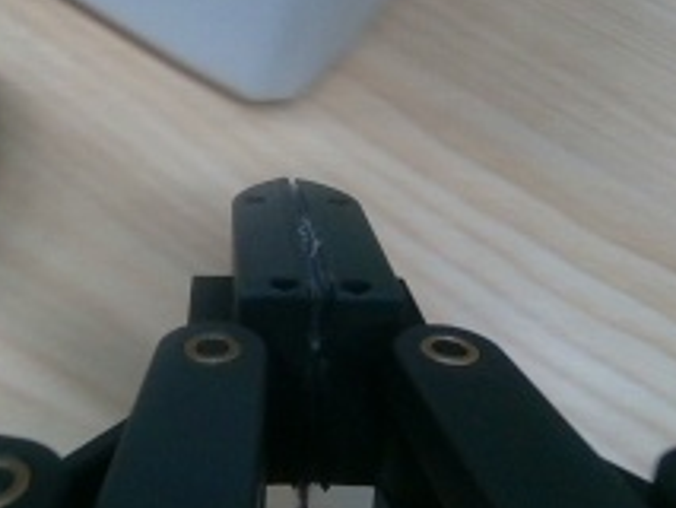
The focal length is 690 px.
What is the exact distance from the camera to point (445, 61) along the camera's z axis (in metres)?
0.187

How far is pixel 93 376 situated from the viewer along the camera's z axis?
126 millimetres

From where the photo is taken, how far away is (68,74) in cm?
15.3

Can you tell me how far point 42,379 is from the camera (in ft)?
0.404

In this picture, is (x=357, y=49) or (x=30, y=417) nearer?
(x=30, y=417)

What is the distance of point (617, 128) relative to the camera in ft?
0.634

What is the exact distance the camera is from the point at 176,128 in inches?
6.09

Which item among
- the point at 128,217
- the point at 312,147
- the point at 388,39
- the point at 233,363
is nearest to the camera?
the point at 233,363

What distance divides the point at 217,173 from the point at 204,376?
9.2cm

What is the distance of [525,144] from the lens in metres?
0.182

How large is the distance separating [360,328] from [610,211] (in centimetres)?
12.0

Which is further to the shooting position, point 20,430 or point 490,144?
point 490,144

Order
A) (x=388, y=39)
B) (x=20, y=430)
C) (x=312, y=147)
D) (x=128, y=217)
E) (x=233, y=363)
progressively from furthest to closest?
(x=388, y=39) → (x=312, y=147) → (x=128, y=217) → (x=20, y=430) → (x=233, y=363)

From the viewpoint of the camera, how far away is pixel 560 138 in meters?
0.186

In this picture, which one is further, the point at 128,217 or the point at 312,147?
the point at 312,147

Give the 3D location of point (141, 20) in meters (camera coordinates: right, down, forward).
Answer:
(-0.045, -0.054, 0.151)

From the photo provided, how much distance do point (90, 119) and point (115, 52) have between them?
2.1cm

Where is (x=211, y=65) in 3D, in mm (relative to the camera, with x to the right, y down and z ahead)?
(-29, -43, 152)

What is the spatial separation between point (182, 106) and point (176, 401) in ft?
0.358

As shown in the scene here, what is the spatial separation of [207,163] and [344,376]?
8.6 cm

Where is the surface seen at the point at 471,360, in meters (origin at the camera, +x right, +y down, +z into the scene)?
(0.013, 0.011, 0.074)

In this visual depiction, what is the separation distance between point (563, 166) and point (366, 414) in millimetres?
120

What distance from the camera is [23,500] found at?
53 mm
